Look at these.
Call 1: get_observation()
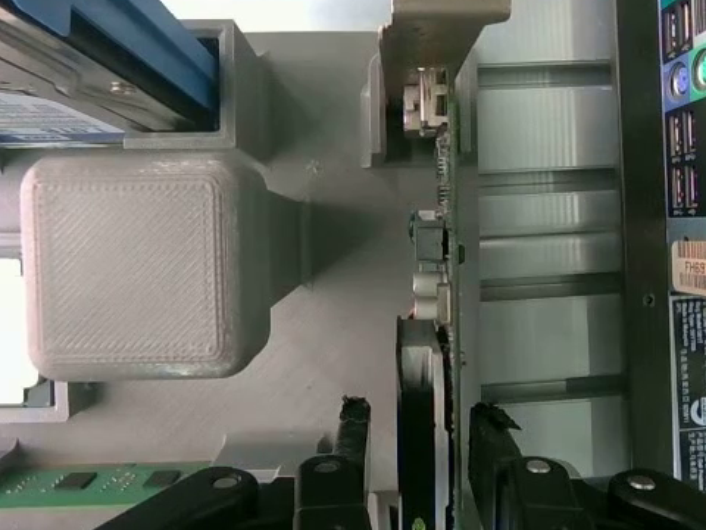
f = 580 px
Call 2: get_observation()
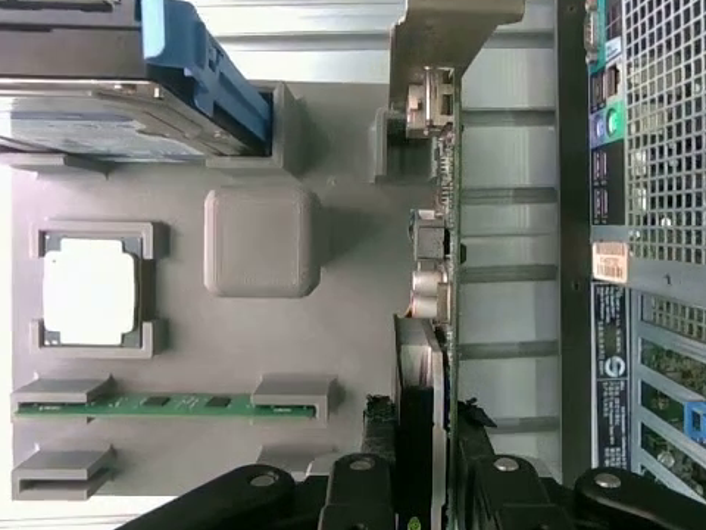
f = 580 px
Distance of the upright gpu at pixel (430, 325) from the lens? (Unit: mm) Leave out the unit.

155

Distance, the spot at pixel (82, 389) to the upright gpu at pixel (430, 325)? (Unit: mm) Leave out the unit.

194

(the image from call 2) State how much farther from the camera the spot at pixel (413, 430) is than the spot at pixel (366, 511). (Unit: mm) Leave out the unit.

46

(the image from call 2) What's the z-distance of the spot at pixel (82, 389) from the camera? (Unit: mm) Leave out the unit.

277

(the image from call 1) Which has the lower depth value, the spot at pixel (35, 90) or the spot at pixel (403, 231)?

spot at pixel (35, 90)

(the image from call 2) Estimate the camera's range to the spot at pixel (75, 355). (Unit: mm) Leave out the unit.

285

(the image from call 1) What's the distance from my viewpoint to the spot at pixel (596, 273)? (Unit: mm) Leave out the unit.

214

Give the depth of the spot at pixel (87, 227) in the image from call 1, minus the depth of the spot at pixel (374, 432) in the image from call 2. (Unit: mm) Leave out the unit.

-58

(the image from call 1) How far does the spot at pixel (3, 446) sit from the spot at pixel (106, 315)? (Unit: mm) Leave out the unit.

184

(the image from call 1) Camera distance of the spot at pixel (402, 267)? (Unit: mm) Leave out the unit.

212

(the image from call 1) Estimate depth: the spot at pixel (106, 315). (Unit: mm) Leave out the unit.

73

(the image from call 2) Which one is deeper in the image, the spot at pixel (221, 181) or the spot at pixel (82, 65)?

spot at pixel (221, 181)

